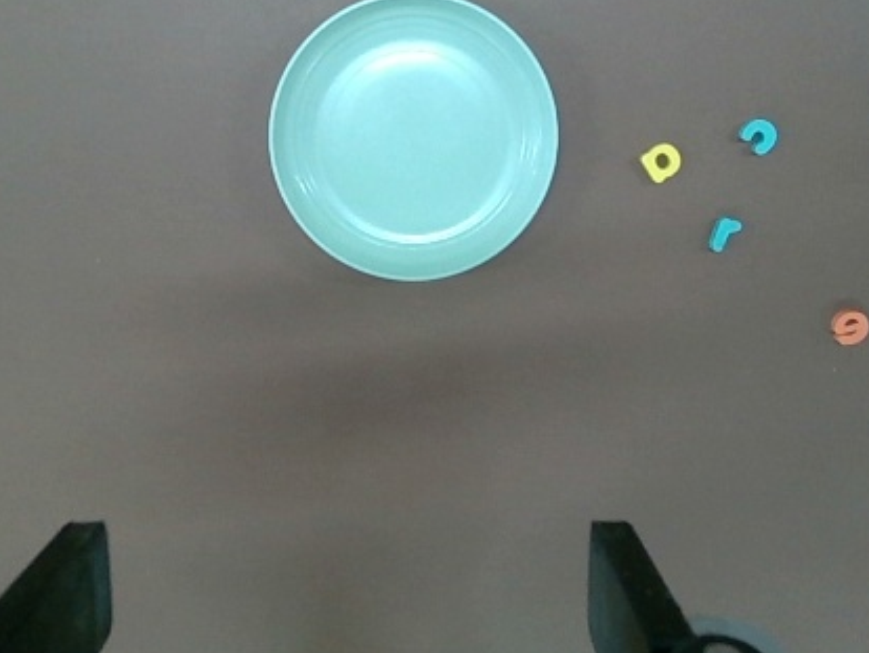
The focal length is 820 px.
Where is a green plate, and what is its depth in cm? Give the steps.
Position in the image: (412, 112)
Opposite edges: (269, 136), (557, 136)
Size in the image = 557 − 269 = 288 px
Physical size ≈ 19.7 cm
Depth = focal length × physical size ÷ size in the image = 820 × 19.7 ÷ 288 = 56.1 cm
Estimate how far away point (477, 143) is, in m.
0.575
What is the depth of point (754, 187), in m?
0.589
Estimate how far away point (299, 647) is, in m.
0.657
